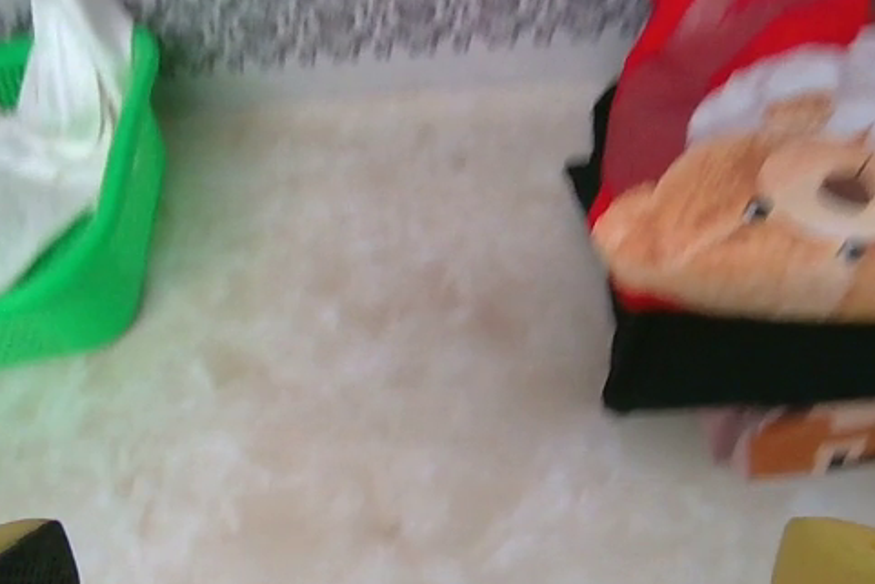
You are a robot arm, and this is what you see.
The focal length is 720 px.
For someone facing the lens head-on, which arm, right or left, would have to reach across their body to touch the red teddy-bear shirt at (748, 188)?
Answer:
right
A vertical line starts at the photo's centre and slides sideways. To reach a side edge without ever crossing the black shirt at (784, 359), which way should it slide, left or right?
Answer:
left
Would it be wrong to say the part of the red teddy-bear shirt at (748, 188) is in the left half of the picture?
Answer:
yes
